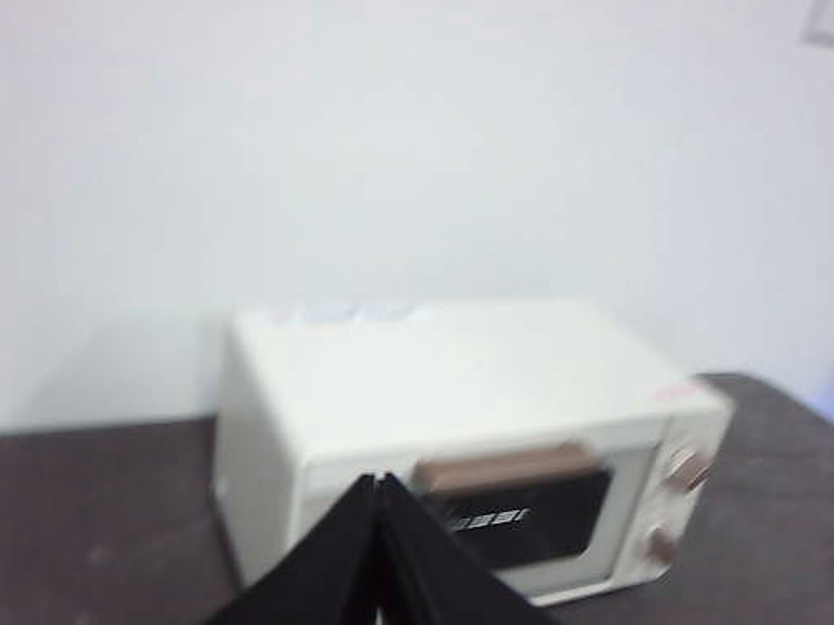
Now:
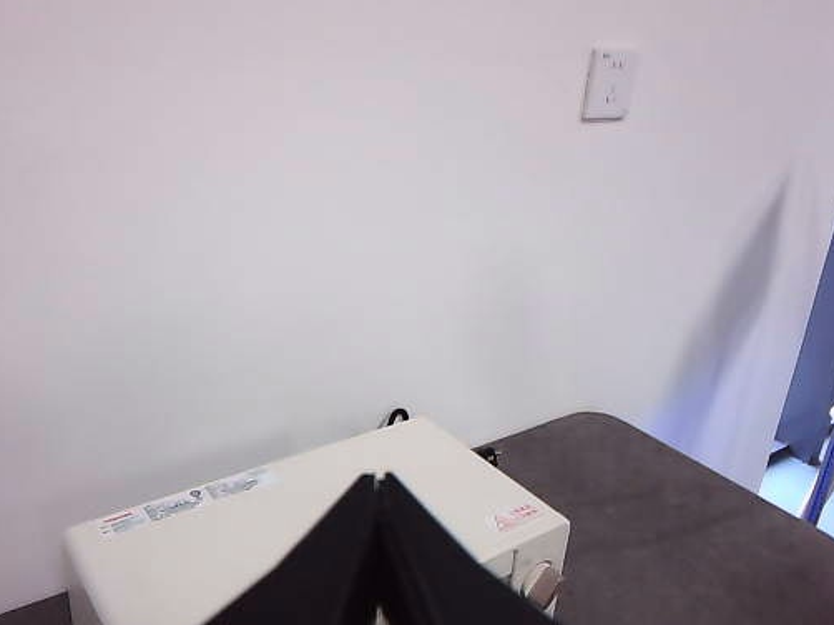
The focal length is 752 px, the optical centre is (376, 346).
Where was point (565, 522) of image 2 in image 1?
[725, 411]
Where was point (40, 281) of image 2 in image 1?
[239, 93]
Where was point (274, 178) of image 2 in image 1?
[474, 35]
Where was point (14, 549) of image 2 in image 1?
[166, 357]
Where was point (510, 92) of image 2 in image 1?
out of view
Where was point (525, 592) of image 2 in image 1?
[673, 468]
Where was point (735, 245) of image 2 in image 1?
out of view
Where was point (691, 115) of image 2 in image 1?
out of view
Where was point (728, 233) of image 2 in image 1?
out of view
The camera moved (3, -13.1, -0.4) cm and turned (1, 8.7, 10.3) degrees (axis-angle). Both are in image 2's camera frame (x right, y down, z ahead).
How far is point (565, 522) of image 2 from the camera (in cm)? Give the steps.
Same point in image 1: (725, 411)
Lens distortion: small
Without the rotation = (725, 411) rotated by (-1, -8.7, -10.3) degrees = (602, 370)
Disparity in y = 370 - 522 = -152 px
Pixels from centre = 370 - 346 = 24 px
Depth = (focal length * move down - pixels from centre * move ahead) / disparity = (752 * (-13.1) - 24 * (-0.4)) / (-152) = (-9851.2 - (-9.6)) / (-152) = -9841.6 / (-152) = 64.7 cm
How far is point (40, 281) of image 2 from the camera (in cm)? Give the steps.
Same point in image 1: (239, 93)
Lens distortion: small
Without the rotation = (239, 93) rotated by (-1, -8.7, -10.3) degrees = (74, 137)
Disparity in y = 137 - 281 = -144 px
Pixels from centre = 137 - 346 = -209 px
Depth = (focal length * move down - pixels from centre * move ahead) / disparity = (752 * (-13.1) - (-209) * (-0.4)) / (-144) = (-9851.2 - 83.6) / (-144) = -9934.8 / (-144) = 69.0 cm
